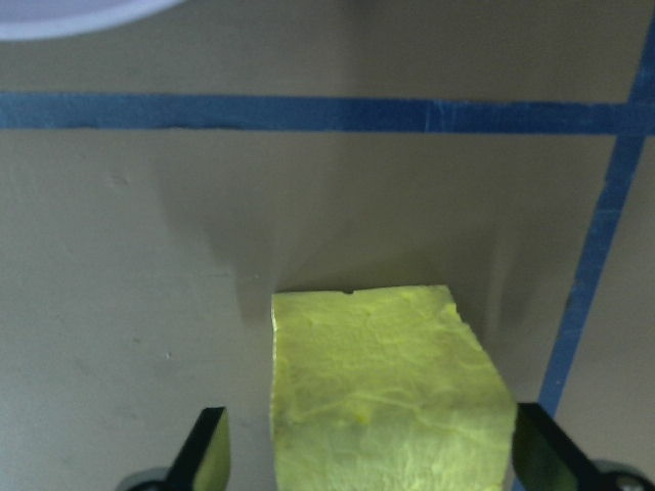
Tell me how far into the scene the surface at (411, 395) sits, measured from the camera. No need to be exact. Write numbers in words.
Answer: Five inches
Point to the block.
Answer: (385, 394)
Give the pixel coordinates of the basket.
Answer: Not visible
